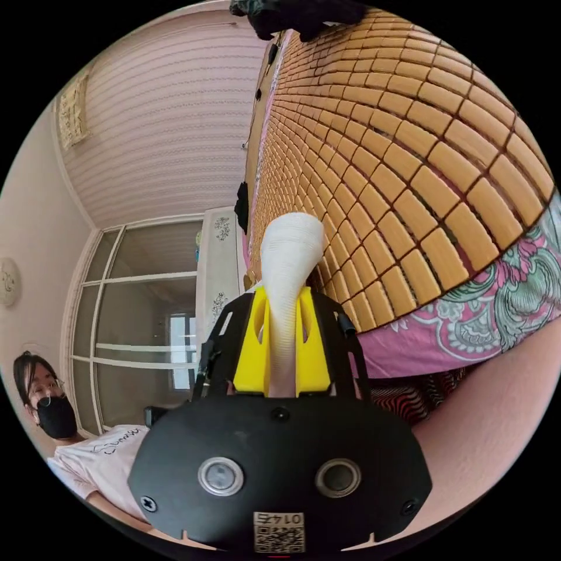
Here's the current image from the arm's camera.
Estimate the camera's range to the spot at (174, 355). 139 cm.
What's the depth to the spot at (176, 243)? 198 cm.
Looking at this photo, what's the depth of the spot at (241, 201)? 163 cm.
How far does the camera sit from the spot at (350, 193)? 19 cm.
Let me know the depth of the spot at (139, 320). 145 cm.
